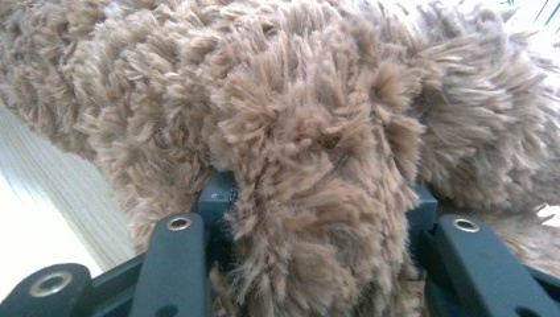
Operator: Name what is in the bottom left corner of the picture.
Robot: A dark gripper finger
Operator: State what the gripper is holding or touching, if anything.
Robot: A fluffy brown plush item
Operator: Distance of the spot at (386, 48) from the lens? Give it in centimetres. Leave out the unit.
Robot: 7.6
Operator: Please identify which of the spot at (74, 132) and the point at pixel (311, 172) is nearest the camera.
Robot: point at pixel (311, 172)
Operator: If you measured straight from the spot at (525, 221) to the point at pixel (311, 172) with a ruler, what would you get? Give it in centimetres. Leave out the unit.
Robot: 7.1
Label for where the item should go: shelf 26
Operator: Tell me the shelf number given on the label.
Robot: The label gives shelf 26.
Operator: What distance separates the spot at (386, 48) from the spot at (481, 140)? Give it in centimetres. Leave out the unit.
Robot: 3.7
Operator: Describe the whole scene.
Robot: A fluffy brown item, possibly a plush toy, fills most of the view. Two dark gripper fingers with round metal fasteners reach in from the bottom corners. A pale surface shows at the left, and the background is very bright.
